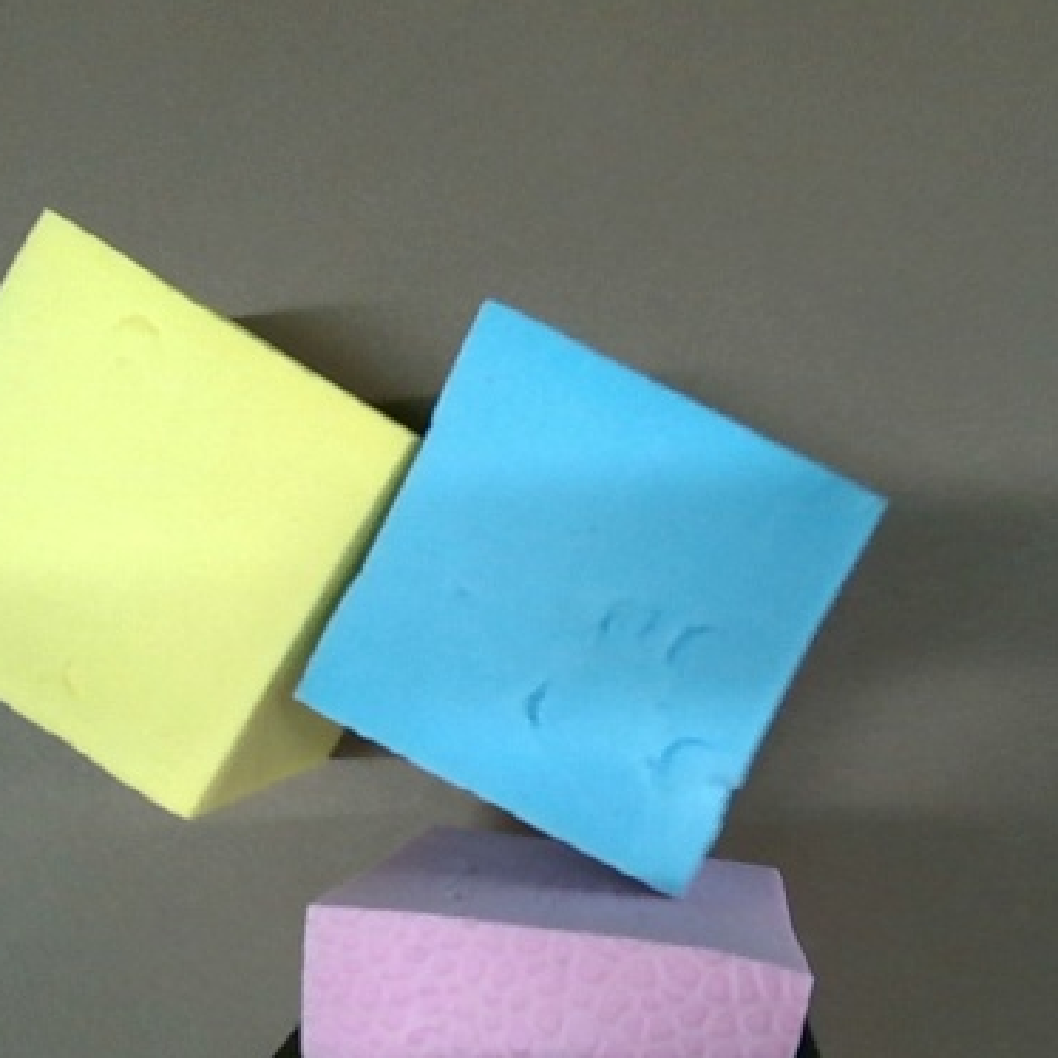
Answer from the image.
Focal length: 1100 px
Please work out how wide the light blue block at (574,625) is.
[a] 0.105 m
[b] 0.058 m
[b]
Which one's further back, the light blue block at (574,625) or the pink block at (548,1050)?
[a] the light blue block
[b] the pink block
[a]
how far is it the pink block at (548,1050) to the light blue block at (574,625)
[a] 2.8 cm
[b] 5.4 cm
[b]
